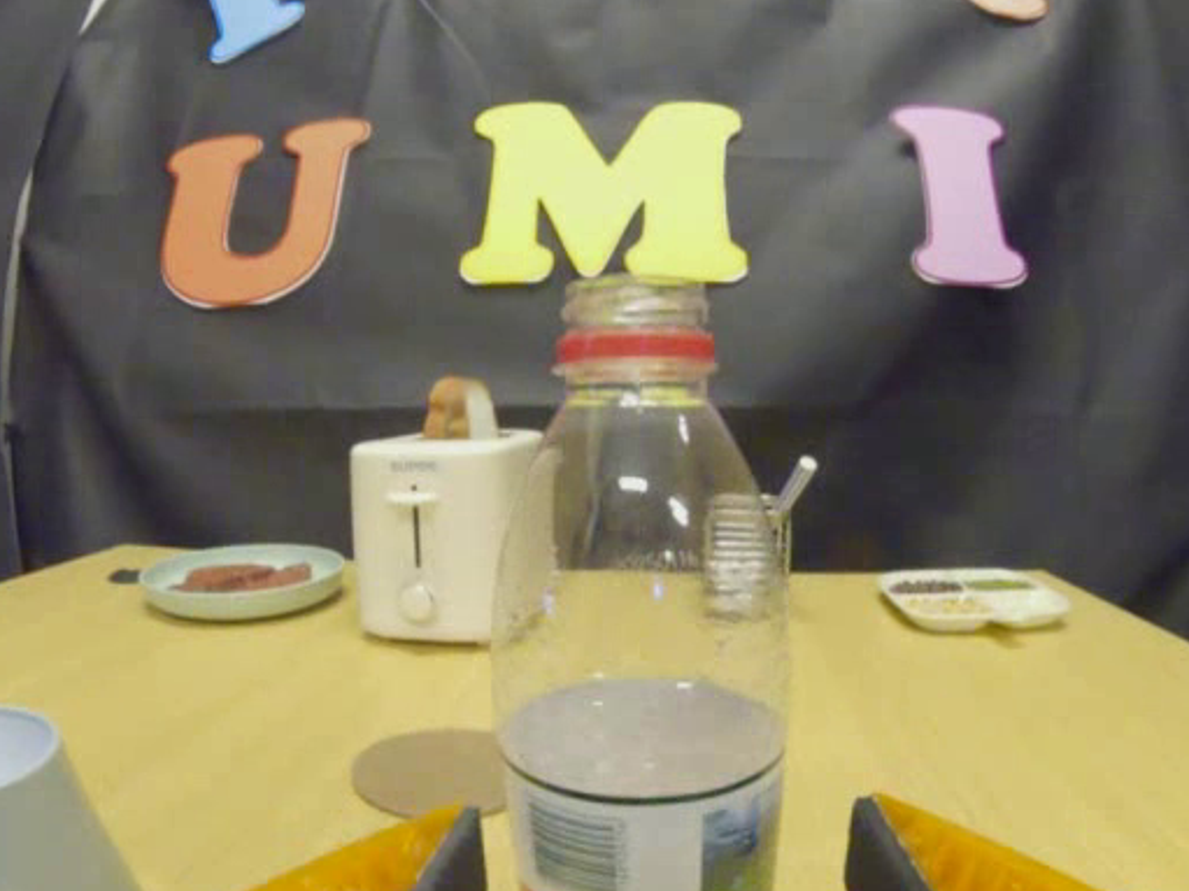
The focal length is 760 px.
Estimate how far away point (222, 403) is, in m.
0.854
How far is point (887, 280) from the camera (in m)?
0.834
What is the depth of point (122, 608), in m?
0.541
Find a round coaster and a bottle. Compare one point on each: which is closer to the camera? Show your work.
Round coaster: pixel (426, 768), depth ≈ 34.3 cm
Bottle: pixel (645, 566), depth ≈ 13.7 cm
Compare the depths: 13.7 < 34.3
Closer: bottle
